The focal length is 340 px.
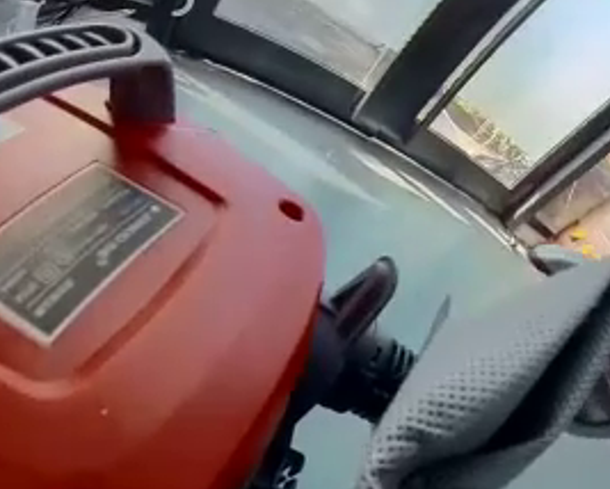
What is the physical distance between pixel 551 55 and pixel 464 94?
29.7cm

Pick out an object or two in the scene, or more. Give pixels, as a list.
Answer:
- red vacuum cleaner [37,366]
- grey mesh dust bag [490,401]

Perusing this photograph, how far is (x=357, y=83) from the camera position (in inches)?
41.62

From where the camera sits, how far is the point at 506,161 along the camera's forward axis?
1159mm

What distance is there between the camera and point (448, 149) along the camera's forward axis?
1.167 metres

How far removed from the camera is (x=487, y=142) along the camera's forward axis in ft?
3.684

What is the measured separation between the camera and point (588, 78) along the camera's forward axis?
2.959 feet

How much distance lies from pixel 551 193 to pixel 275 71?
1.052 meters

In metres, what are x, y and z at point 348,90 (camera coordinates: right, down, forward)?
(0.115, -0.471, 1.073)

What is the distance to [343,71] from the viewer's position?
1035 mm

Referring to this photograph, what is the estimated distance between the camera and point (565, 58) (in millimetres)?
879

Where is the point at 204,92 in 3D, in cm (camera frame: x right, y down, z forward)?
(-24.9, -37.3, 88.2)

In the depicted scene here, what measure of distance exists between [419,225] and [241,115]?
1.739ft

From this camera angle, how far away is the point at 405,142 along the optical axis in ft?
3.767
